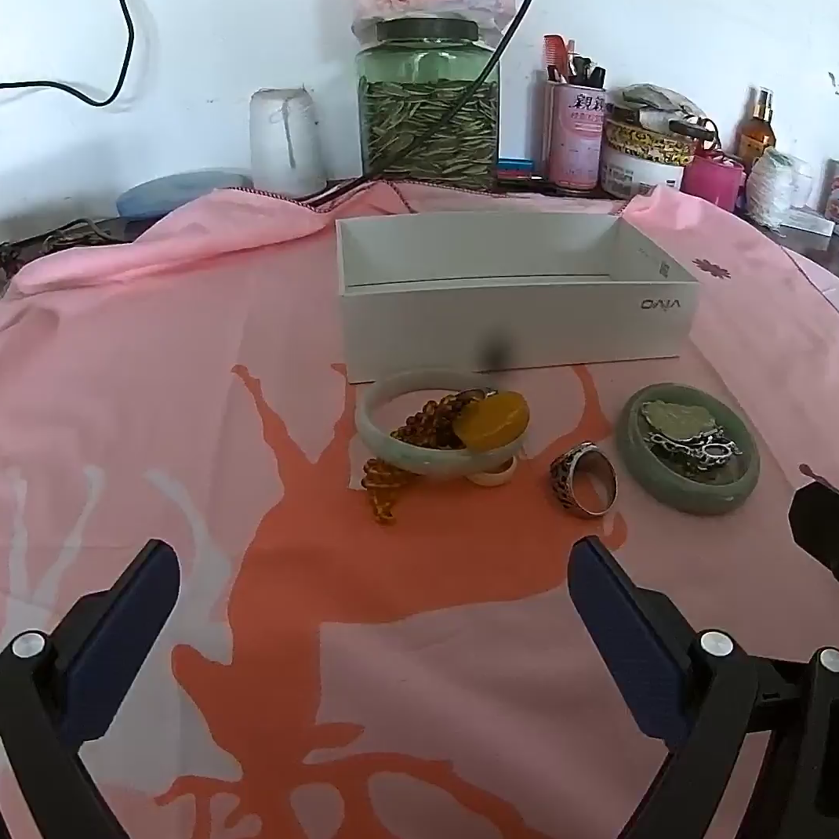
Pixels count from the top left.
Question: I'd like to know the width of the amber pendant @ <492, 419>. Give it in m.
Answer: 0.018

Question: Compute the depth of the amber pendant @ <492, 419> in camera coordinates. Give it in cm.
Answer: 16.0

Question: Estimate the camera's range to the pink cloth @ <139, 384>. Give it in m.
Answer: 0.235

